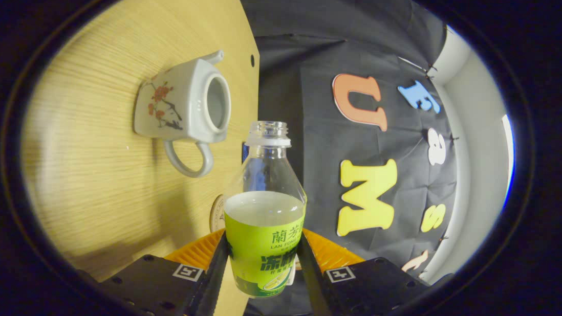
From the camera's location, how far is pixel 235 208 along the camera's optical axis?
0.325ft

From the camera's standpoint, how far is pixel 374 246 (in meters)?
0.591

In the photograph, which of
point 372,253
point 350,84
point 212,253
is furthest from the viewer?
point 350,84

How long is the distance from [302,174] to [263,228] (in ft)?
1.866

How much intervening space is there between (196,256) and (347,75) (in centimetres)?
98.2

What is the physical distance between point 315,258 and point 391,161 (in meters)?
0.804

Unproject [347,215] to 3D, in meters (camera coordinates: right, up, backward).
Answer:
(0.294, -0.277, -0.627)

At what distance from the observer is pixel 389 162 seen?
2.231 ft

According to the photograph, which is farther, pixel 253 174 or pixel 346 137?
pixel 346 137

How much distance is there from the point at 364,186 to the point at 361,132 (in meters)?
0.285

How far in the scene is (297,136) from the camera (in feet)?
2.211

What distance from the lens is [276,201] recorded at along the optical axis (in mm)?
100

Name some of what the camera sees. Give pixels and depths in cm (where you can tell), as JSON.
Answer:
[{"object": "uncapped water bottle", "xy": [264, 216]}, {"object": "lidless white teapot", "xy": [185, 106], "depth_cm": 7.4}, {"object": "wooden table", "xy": [90, 185]}]

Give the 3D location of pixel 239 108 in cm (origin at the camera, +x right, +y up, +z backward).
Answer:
(-10.8, 15.0, -40.7)

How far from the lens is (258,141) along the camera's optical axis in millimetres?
110

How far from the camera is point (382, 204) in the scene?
2.092 ft

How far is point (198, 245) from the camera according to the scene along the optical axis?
0.092 metres

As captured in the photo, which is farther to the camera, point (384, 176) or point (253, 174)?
point (384, 176)
